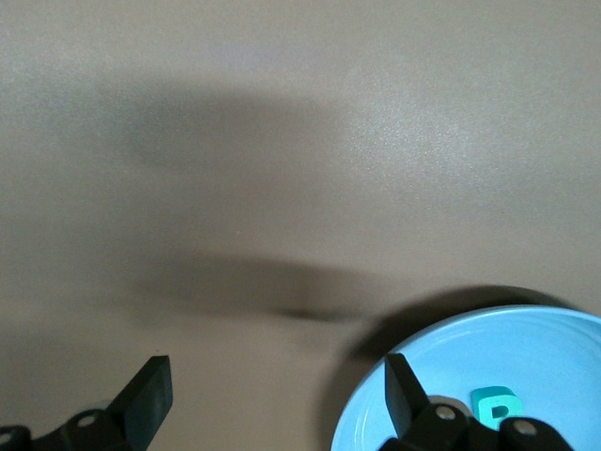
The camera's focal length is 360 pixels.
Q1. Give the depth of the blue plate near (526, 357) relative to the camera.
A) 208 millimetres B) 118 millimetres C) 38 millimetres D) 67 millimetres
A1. A)

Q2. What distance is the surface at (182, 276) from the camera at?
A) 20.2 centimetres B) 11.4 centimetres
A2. A)

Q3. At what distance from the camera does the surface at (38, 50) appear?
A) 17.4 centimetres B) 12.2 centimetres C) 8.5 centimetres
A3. A)

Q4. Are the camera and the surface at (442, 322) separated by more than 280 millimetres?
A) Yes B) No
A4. B)

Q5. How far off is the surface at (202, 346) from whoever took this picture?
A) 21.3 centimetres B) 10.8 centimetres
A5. A)

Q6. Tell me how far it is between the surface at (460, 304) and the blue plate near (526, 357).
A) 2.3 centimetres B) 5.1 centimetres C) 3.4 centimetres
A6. B)

